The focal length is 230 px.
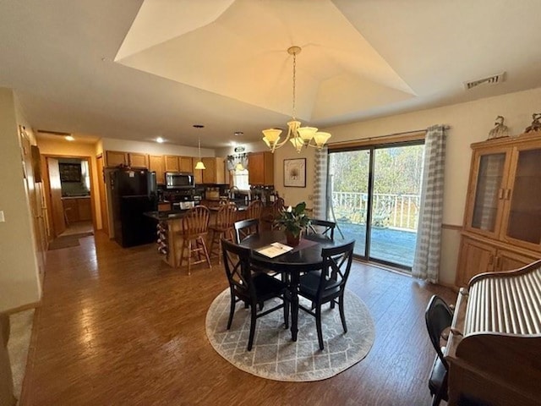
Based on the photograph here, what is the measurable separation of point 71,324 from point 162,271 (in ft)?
4.37

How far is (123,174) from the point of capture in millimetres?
4871

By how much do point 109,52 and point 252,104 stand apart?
62.0 inches

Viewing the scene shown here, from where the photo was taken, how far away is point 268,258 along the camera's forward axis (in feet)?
6.78

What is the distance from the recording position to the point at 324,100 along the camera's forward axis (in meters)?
3.54

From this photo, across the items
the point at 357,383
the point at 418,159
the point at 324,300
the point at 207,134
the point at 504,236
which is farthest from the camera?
the point at 207,134

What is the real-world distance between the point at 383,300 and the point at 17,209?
4.37m

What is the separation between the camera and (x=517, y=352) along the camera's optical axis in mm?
764

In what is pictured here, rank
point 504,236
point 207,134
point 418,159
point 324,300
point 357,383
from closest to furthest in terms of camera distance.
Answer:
point 357,383 → point 324,300 → point 504,236 → point 418,159 → point 207,134

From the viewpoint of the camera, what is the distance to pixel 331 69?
10.2 ft

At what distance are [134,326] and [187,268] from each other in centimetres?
147

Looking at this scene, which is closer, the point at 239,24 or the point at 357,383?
the point at 357,383

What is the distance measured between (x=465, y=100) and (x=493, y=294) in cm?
274

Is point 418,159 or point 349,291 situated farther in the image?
point 418,159

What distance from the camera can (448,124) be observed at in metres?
3.01

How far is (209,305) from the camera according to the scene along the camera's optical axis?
2680 mm

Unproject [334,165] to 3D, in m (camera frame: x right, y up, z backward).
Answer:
(1.25, 0.74, -4.46)

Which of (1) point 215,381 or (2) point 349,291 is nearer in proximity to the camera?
(1) point 215,381

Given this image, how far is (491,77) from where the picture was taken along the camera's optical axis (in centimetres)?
218

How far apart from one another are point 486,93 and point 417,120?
0.77 m

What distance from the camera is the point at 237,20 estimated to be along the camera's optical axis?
2119mm

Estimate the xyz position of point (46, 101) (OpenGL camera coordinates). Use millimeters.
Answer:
(-2730, 1233, -2781)

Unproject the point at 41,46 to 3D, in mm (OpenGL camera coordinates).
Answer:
(-1661, 1133, -1654)
